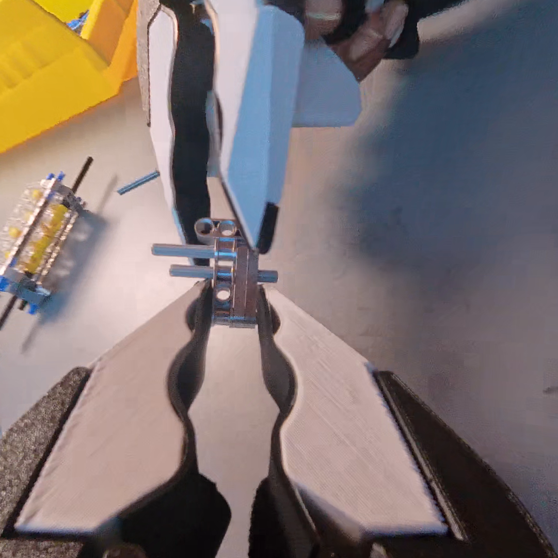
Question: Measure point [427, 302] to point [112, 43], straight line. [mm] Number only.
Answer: 350

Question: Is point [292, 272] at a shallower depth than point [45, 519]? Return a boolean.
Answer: false

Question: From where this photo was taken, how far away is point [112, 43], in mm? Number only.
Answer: 372

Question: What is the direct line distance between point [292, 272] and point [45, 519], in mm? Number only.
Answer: 168

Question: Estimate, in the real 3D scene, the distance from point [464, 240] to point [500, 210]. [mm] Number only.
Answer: 18

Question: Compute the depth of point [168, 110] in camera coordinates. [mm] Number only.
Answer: 166

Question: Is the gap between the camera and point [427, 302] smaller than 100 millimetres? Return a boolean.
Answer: false

